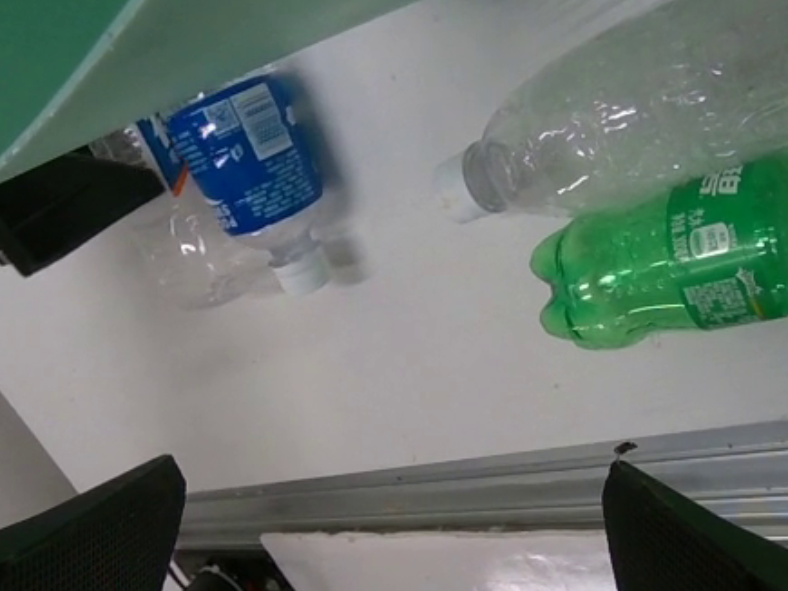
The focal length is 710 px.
**Which way do you shift the gripper sideways to widen the gap between it and the green bottle? Answer in JSON.**
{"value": "left"}

**Does moving the gripper forward 400 millimetres result in the fingertips stopping short of the blue label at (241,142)? Answer in JSON.**
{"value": false}

**Is the claw hovering to the right of the blue label? Answer in JSON.**
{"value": true}

**Is 270 millimetres forward too far, in the sense that the gripper's fingertips would go past the green bottle? Answer in JSON.**
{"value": true}

**Image question: is the green bottle up or down from the blue label? Answer in JSON.**
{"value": "down"}

